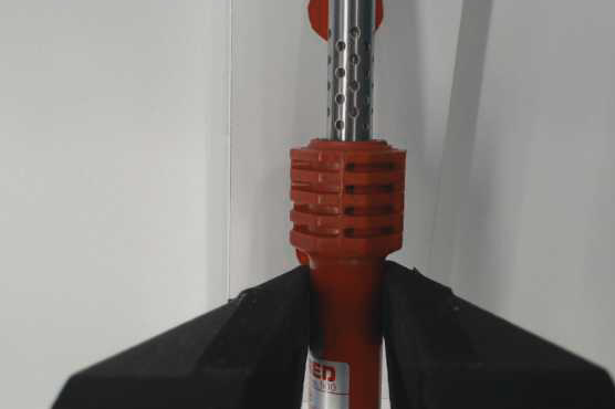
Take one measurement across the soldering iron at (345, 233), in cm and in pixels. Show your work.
Physical size: about 2.4 cm
Opposite edges: (290, 233), (402, 233)
Apparent size = 402 - 290 = 112 px
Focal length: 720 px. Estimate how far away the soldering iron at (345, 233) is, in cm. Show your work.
Distance = focal length * physical size / apparent size = 720 * 2.4 / 112 = 15.4 cm
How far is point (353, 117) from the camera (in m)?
0.15
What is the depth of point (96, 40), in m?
0.19
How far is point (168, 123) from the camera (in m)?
0.20
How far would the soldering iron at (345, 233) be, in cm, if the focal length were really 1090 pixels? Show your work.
Distance = focal length * physical size / apparent size = 1090 * 2.4 / 112 = 23.4 cm
